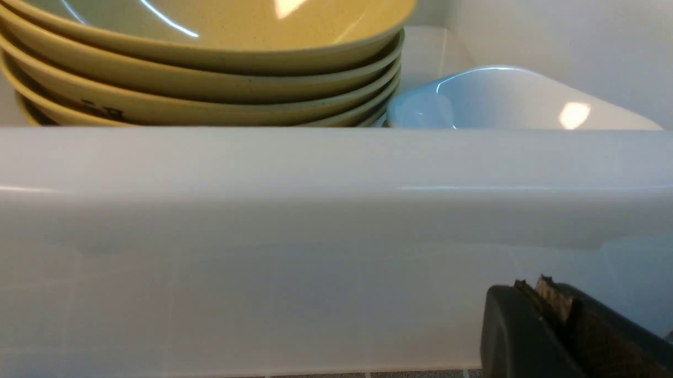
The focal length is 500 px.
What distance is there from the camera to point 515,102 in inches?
11.52

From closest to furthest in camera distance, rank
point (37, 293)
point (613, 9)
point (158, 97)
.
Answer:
point (37, 293), point (158, 97), point (613, 9)

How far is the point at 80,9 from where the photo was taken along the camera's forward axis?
0.28 m

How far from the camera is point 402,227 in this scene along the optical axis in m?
0.13

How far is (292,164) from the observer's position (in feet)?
0.42

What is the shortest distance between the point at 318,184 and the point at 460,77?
19.2 centimetres

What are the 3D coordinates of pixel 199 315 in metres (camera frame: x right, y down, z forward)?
(-0.052, 0.048, 0.189)

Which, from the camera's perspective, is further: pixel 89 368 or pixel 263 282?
pixel 89 368

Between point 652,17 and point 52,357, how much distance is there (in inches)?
13.91

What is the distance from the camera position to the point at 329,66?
8.58 inches

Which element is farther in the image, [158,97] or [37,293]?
[158,97]

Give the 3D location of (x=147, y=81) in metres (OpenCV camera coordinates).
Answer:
(-0.076, -0.044, 0.204)

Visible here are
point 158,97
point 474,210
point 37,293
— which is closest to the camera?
point 474,210

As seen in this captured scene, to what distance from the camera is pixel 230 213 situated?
123 mm

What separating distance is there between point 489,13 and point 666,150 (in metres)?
0.42

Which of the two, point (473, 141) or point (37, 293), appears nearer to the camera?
point (473, 141)

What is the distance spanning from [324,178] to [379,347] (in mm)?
126

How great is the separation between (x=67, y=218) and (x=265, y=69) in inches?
4.14

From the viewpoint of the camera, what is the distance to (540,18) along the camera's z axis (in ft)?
1.35

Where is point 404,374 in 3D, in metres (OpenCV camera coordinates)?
(0.034, 0.093, 0.249)

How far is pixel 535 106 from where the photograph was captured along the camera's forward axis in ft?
0.95

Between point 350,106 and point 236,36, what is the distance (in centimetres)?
14.6

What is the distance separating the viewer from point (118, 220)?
0.12 meters
